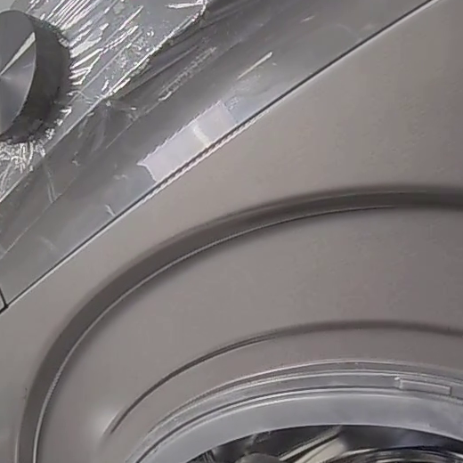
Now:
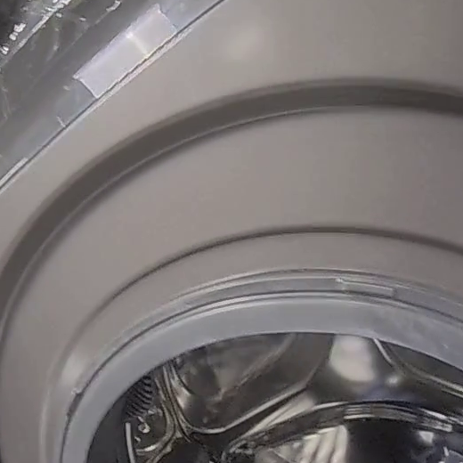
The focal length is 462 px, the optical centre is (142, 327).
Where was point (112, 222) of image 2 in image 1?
[161, 309]
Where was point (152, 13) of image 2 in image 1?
[207, 108]
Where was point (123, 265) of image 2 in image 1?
[172, 351]
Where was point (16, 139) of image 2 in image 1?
[62, 226]
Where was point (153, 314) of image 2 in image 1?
[204, 400]
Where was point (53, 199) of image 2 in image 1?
[102, 286]
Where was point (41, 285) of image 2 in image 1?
[87, 364]
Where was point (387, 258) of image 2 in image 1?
[438, 353]
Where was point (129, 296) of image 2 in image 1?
[178, 380]
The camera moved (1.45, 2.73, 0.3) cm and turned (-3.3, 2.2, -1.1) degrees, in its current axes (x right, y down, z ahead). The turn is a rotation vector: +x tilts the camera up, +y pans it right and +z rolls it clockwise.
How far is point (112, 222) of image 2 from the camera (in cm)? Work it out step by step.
Same point in image 1: (161, 309)
Lens distortion: small
Without the rotation = (161, 309) rotated by (3.3, -2.2, 1.1) degrees = (144, 282)
Disparity in y = 282 - 222 = 60 px
Pixels from centre = 282 - 327 = -45 px
Depth = (focal length * move down - pixels from centre * move ahead) / disparity = (462 * 2.73 - (-45) * 0.3) / 60 = (1261.26 - (-13.5)) / 60 = 1274.76 / 60 = 21.2 cm
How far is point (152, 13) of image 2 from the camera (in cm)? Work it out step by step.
Same point in image 1: (207, 108)
Lens distortion: too large to triangulate
Estimated depth: about 14.9 cm
